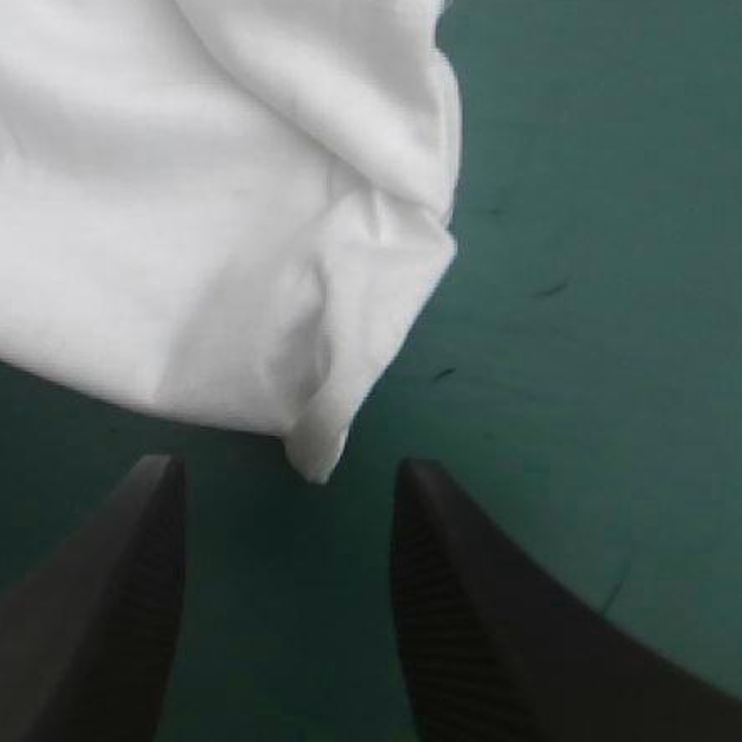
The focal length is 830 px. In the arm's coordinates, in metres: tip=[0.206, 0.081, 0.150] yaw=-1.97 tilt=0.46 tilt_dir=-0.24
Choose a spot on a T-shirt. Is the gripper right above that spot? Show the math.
T-shirt: at (79, 155)
Where the gripper would land: (305, 469)
Offset right in the image: about -0.056 m
Offset up in the image: about 0.073 m
Image right, in the arm's axes = (cos(yaw), sin(yaw)) = (cos(-1.97), sin(-1.97)) = (-0.389, -0.921)
Image up, in the arm's axes = (-sin(yaw), cos(yaw)) = (0.921, -0.389)
Move = offset right * image right + offset up * image up = -0.056 * (-0.389, -0.921) + 0.073 * (0.921, -0.389) = (0.089, 0.023) m
Target = tip + move = (0.206, 0.081) + (0.089, 0.023) = (0.295, 0.104) m
Length of the move = sqrt(0.089^2 + 0.023^2) = 0.092 m
Lined up (within 0.02 m)? 0.092 >= 0.02, so no
